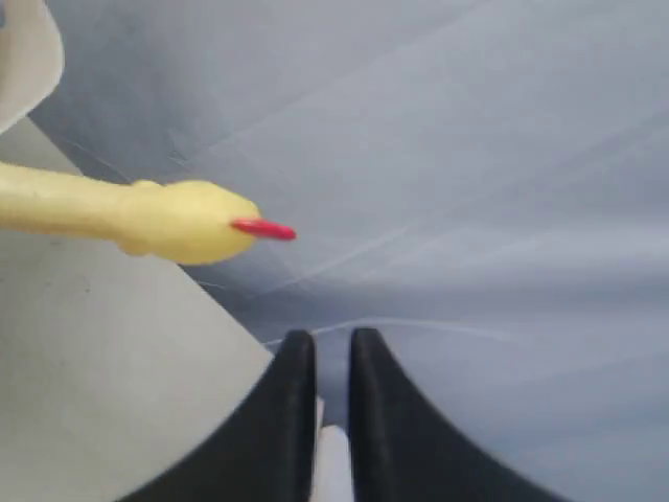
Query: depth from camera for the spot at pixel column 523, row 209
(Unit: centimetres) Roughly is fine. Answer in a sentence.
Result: Seen from the camera, the spot at pixel column 523, row 209 lies at a depth of 56 cm.
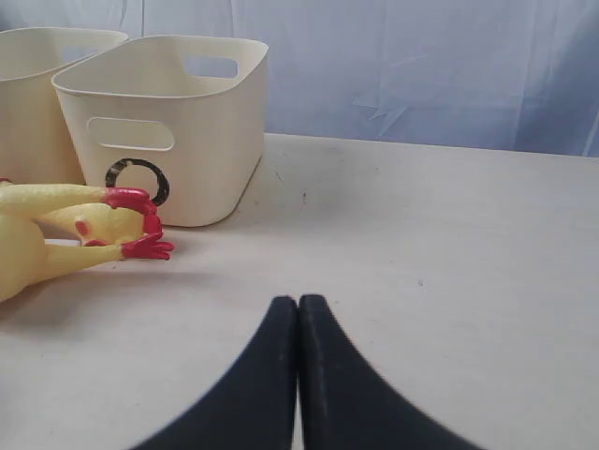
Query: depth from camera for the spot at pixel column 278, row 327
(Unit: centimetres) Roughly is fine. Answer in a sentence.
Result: Seen from the camera, the spot at pixel column 278, row 327 lies at a depth of 10 cm.
